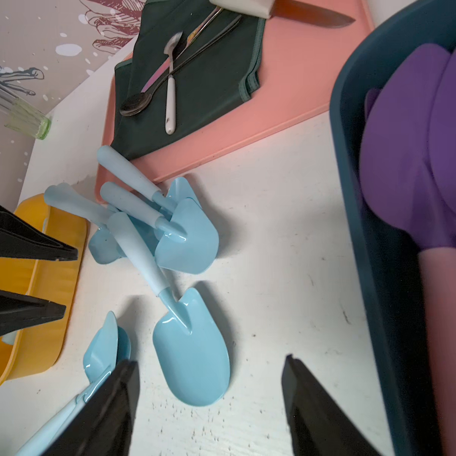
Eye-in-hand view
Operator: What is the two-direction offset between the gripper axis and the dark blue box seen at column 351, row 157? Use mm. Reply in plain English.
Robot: The sideways and vertical offset from the gripper's axis to the dark blue box seen at column 351, row 157 is 80mm right and 55mm up.
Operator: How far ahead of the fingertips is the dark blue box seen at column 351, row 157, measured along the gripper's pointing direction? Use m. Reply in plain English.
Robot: Moving straight along its axis, the tool tip reaches the level of the dark blue box seen at column 351, row 157 after 0.083m.
